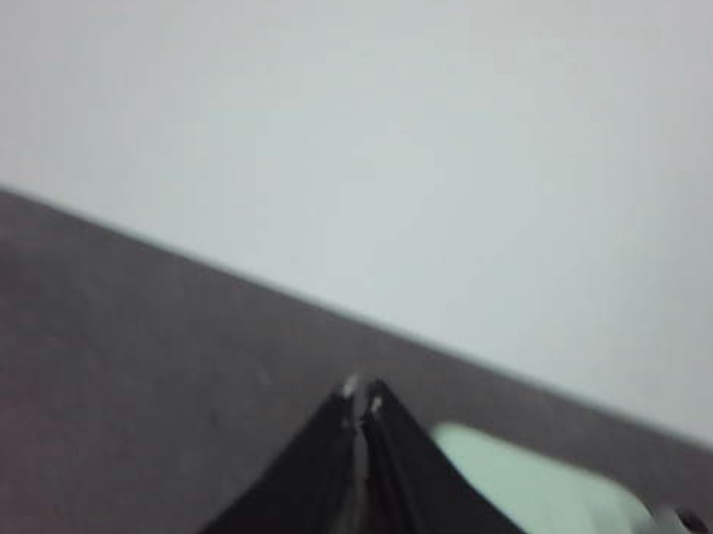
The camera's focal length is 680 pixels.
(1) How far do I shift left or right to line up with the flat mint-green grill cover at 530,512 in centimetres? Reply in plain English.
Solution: My estimate is 10.1 centimeters to the right.
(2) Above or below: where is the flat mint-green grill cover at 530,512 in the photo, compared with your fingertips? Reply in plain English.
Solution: The flat mint-green grill cover at 530,512 appears below the fingertips in the photo.
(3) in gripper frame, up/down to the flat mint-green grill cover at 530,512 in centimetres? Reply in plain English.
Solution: Jog 22.7 centimeters down.
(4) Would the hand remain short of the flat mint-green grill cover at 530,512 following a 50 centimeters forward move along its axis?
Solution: no
